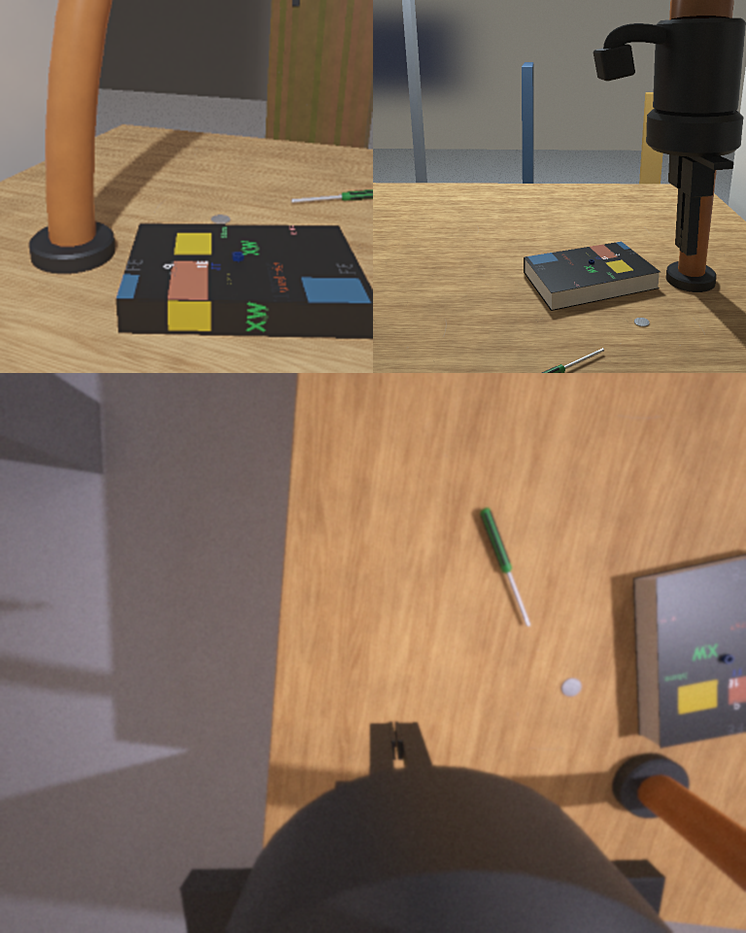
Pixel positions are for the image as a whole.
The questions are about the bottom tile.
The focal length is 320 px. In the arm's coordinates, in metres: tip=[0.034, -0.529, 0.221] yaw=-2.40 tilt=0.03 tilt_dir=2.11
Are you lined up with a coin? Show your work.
Coin: pixel (572, 687)
Where the gripper would land: (382, 642)
Gap right in the picture ~ 0.242 m
Gap up in the picture ~ -0.063 m
Picture right, in the arm's axes = (cos(yaw), sin(yaw)) = (cos(-2.40), sin(-2.40)) = (-0.737, -0.675)
Picture up, in the arm's axes = (-sin(yaw), cos(yaw)) = (0.675, -0.737)
Move = gap right * picture right + gap up * picture up = 0.242 * (-0.737, -0.675) + (-0.063) * (0.675, -0.737) = (-0.221, -0.117) m
New position = tip + move = (0.034, -0.529) + (-0.221, -0.117) = (-0.187, -0.646) m
Length of the move = sqrt((-0.221)**2 + (-0.117)**2) = 0.250 m
Lined up (within 0.02 m)? 0.250 >= 0.02, so no
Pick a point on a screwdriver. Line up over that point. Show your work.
Screwdriver: pixel (500, 553)
Where the gripper would land: (382, 642)
Gap right in the picture ~ 0.135 m
Gap up in the picture ~ 0.103 m
Picture right, in the arm's axes = (cos(yaw), sin(yaw)) = (cos(-2.40), sin(-2.40)) = (-0.737, -0.675)
Picture up, in the arm's axes = (-sin(yaw), cos(yaw)) = (0.675, -0.737)
Move = gap right * picture right + gap up * picture up = 0.135 * (-0.737, -0.675) + 0.103 * (0.675, -0.737) = (-0.030, -0.167) m
New position = tip + move = (0.034, -0.529) + (-0.030, -0.167) = (0.004, -0.696) m
Length of the move = sqrt((-0.030)**2 + (-0.167)**2) = 0.170 m
Already lined up (within 0.02 m)? 0.170 >= 0.02, so no
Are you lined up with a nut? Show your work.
Nut: pixel (727, 660)
Where the gripper would land: (382, 642)
Gap right in the picture ~ 0.397 m
Gap up in the picture ~ -0.022 m
Picture right, in the arm's axes = (cos(yaw), sin(yaw)) = (cos(-2.40), sin(-2.40)) = (-0.737, -0.675)
Picture up, in the arm's axes = (-sin(yaw), cos(yaw)) = (0.675, -0.737)
Move = gap right * picture right + gap up * picture up = 0.397 * (-0.737, -0.675) + (-0.022) * (0.675, -0.737) = (-0.307, -0.252) m
New position = tip + move = (0.034, -0.529) + (-0.307, -0.252) = (-0.273, -0.781) m
Length of the move = sqrt((-0.307)**2 + (-0.252)**2) = 0.397 m
Lined up (within 0.02 m)? 0.397 >= 0.02, so no
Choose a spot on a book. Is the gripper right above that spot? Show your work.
Book: pixel (691, 652)
Where the gripper would land: (382, 642)
Gap right in the picture ~ 0.354 m
Gap up in the picture ~ -0.011 m
Picture right, in the arm's axes = (cos(yaw), sin(yaw)) = (cos(-2.40), sin(-2.40)) = (-0.737, -0.675)
Picture up, in the arm's axes = (-sin(yaw), cos(yaw)) = (0.675, -0.737)
Move = gap right * picture right + gap up * picture up = 0.354 * (-0.737, -0.675) + (-0.011) * (0.675, -0.737) = (-0.268, -0.231) m
New position = tip + move = (0.034, -0.529) + (-0.268, -0.231) = (-0.234, -0.760) m
Length of the move = sqrt((-0.268)**2 + (-0.231)**2) = 0.354 m
Lined up (within 0.02 m)? 0.354 >= 0.02, so no
